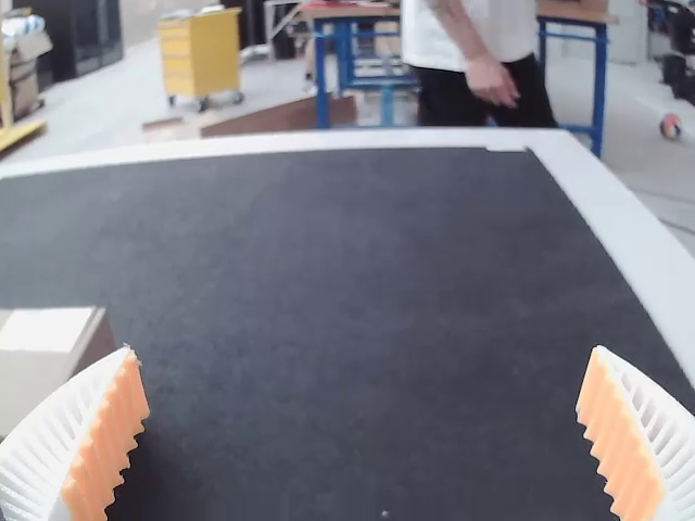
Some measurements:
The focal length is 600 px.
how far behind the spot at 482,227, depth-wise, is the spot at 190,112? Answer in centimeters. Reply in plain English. The distance from the camera to the spot at 190,112 exceeds that to the spot at 482,227 by 407 cm.
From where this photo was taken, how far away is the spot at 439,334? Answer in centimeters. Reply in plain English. Measured from the camera, the spot at 439,334 is 48 cm away.
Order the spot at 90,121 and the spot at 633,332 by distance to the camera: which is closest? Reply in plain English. From the camera's viewpoint, the closer of the spot at 90,121 and the spot at 633,332 is the spot at 633,332.
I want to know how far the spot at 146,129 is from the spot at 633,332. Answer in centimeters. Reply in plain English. The actual distance between the spot at 146,129 and the spot at 633,332 is close to 432 cm.
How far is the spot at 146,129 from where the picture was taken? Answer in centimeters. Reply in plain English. The distance from the camera to the spot at 146,129 is 420 cm.
